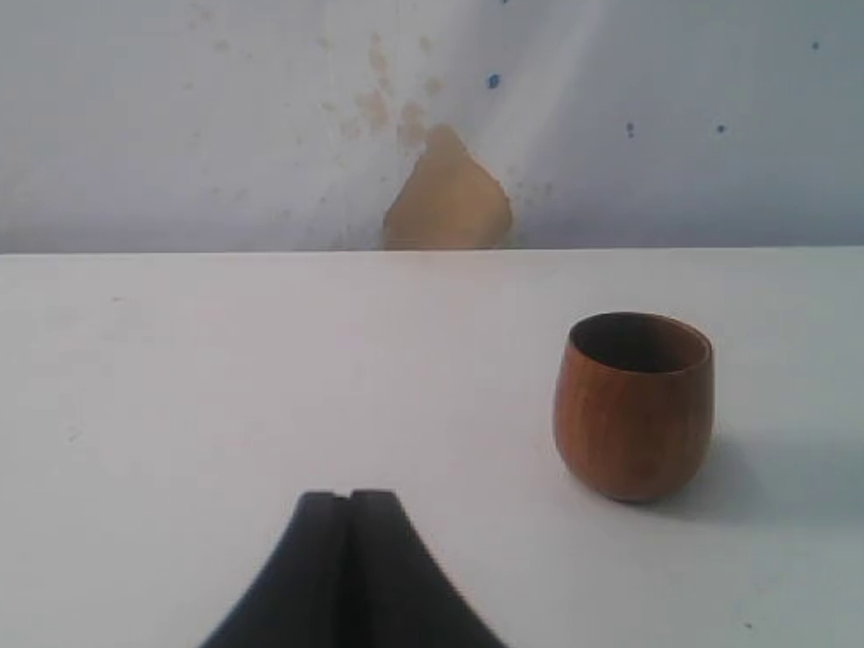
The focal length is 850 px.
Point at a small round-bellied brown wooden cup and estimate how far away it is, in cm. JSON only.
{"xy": [634, 404], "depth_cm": 37.2}
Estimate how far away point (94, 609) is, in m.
0.352
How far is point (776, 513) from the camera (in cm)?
39.4
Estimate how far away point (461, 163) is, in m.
0.746
